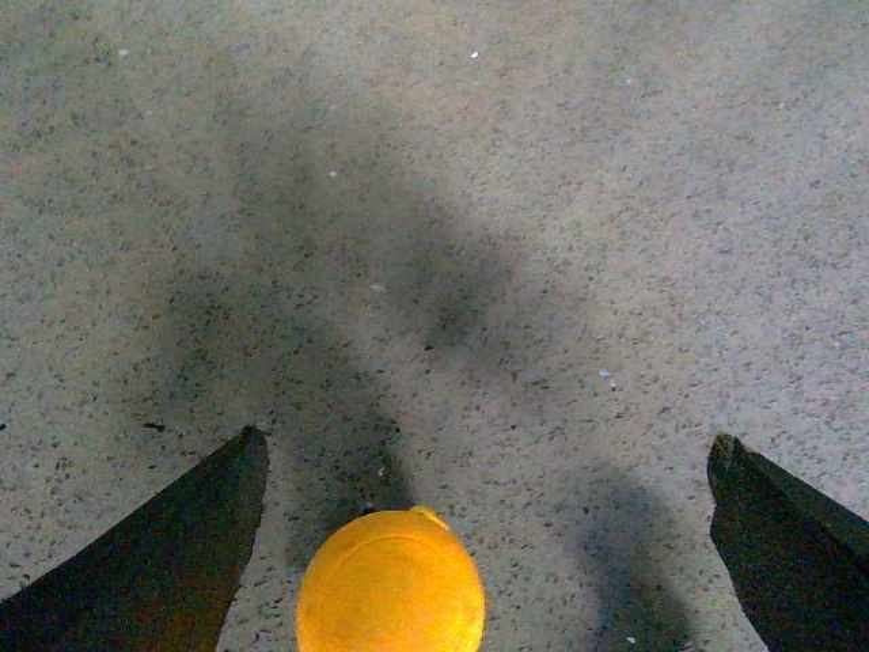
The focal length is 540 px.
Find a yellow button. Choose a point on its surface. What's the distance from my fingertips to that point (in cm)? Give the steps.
Where the fingertips would meet: pixel (481, 448), depth ≈ 10.2 cm
Yellow button: pixel (391, 582), depth ≈ 10.0 cm
Ahead = object depth - fingertip depth = 10.0 - 10.2 = -0.2 cm
Right of the fingertips ≈ -1.7 cm
Down from the fingertips ≈ 2.5 cm
Distance = sqrt(ahead^2 + right^2 + down^2) = sqrt((-0.2)^2 + (-1.7)^2 + 2.5^2) = 3.0 cm
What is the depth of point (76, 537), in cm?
16.1
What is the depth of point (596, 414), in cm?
20.6
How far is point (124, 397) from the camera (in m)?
0.18
